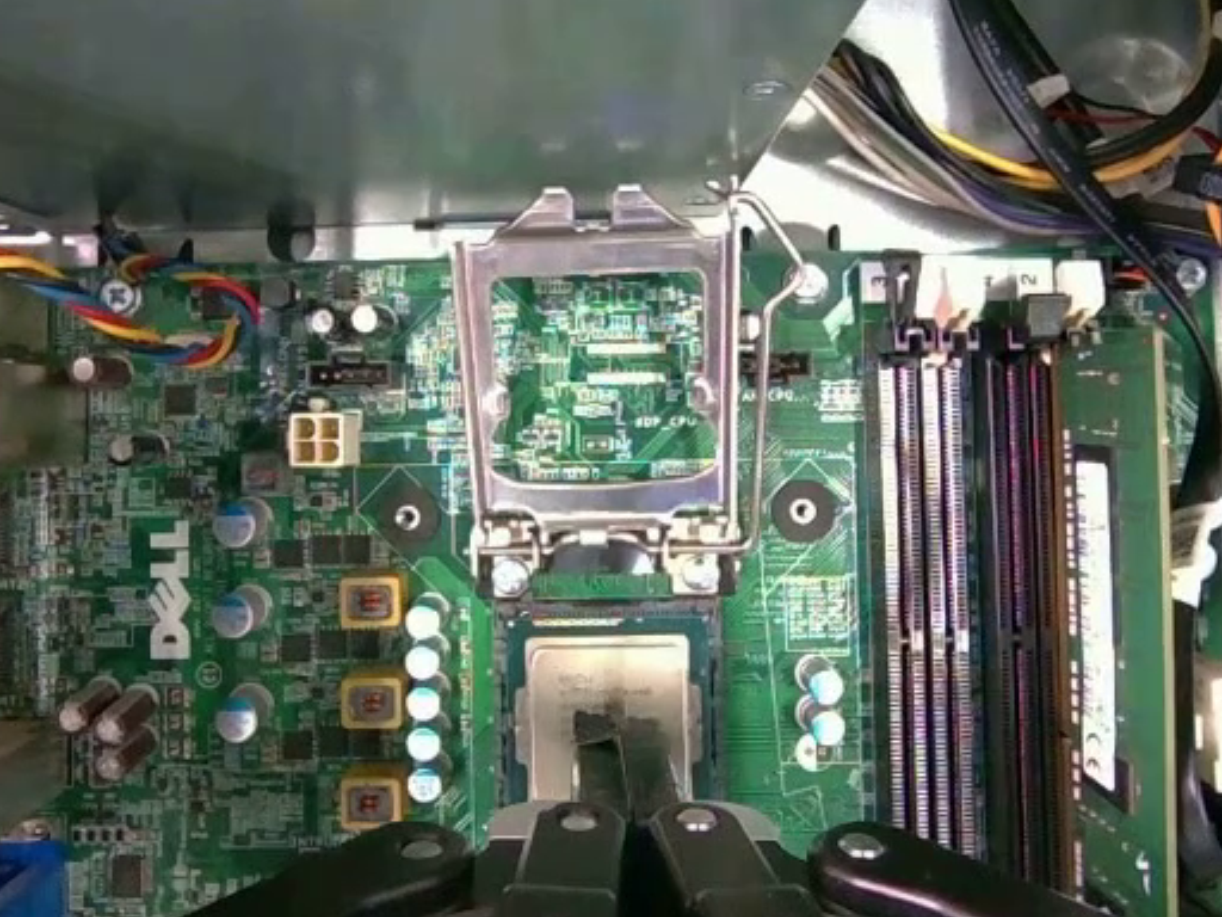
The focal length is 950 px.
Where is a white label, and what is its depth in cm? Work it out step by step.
Location: (1091, 476)
Endpoints: (1092, 461), (1101, 786)
Size in the image = √((1101 − 1092)² + (786 − 461)²) = 325 px
True size ≈ 5.4 cm
Distance = focal length × true size / size in the image = 950 × 5.4 / 325 = 15.8 cm
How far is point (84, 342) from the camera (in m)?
0.183
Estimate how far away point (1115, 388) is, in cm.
15.2
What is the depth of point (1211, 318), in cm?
17.9
